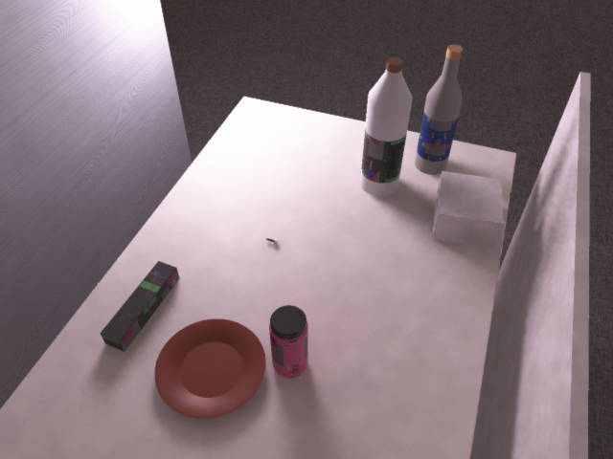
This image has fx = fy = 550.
A gripper closing on the jar needs an opening of about 0.059 m.
Of the bottle at (x=385, y=131) and the jar, the one with the larger depth is the bottle.
The width of the bottle at (x=385, y=131) is 0.082 m.
The z-distance from the camera to the plate is 0.934 m.
